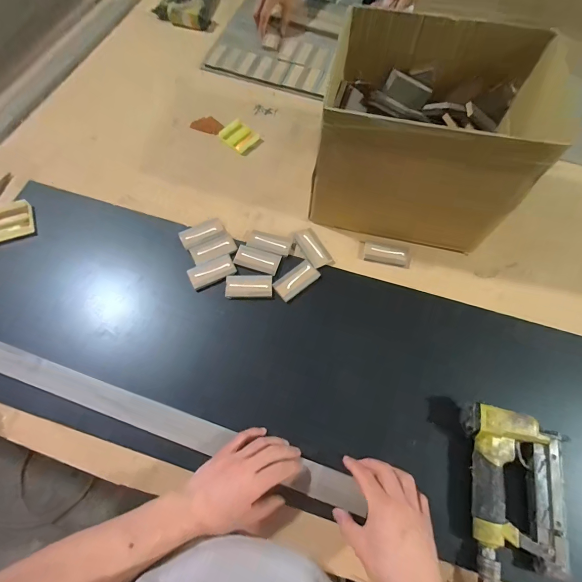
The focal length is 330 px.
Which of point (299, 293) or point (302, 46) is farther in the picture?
point (302, 46)

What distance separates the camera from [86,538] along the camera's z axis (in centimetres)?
33.0

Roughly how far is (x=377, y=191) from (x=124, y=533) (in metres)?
0.569

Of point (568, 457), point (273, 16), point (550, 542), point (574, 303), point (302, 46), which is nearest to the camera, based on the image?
point (550, 542)

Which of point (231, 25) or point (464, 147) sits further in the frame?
point (231, 25)

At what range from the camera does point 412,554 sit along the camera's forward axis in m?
0.342

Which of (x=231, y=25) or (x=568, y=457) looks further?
(x=231, y=25)

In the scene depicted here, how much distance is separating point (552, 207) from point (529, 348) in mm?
297

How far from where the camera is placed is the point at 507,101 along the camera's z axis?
577 millimetres

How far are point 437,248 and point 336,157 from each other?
0.249m

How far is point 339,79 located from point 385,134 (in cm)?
19.1

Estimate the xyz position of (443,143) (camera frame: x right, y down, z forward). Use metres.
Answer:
(0.223, -0.217, 0.483)

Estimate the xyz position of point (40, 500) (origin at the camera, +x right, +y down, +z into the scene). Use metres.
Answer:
(-0.869, 0.725, 1.138)

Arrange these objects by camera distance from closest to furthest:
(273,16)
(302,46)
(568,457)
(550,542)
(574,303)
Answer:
(550,542) → (568,457) → (574,303) → (302,46) → (273,16)

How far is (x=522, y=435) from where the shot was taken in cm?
45.3

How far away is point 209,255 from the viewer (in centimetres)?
59.4

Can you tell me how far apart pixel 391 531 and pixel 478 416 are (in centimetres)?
20.3

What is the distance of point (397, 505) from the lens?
0.372 metres

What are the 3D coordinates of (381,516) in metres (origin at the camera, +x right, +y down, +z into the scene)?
(0.102, 0.255, 0.372)

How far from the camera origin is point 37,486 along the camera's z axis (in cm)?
111.6

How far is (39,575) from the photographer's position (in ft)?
0.956

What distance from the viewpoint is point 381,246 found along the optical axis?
2.008 feet

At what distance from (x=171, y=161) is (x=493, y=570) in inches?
35.77
